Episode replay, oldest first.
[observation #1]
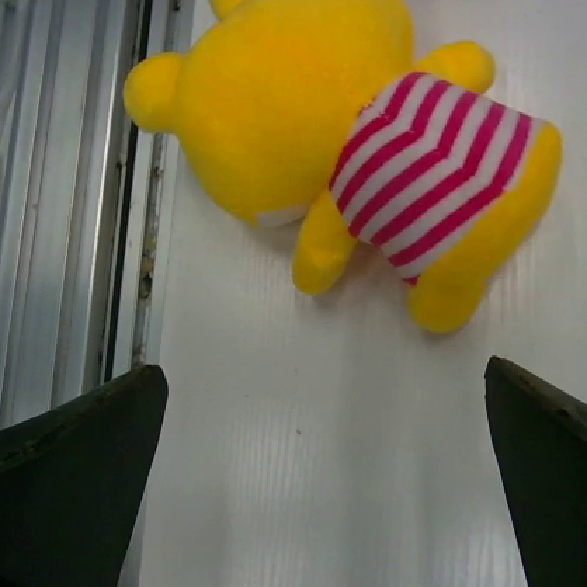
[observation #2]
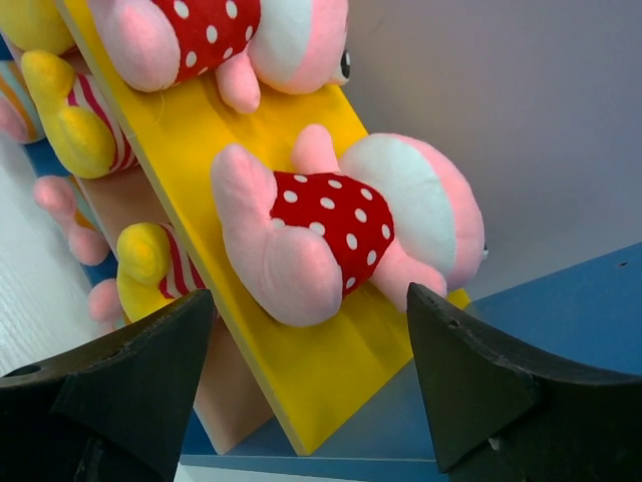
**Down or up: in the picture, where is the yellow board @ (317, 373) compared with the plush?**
down

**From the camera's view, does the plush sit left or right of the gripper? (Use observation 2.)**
right

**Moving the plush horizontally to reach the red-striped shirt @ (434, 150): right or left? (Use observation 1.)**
right

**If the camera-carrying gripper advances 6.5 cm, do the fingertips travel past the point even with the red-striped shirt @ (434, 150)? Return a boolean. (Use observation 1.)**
false

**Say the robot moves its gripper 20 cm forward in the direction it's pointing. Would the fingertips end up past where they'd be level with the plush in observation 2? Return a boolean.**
true

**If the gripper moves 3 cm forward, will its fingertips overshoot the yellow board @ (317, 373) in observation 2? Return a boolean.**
true

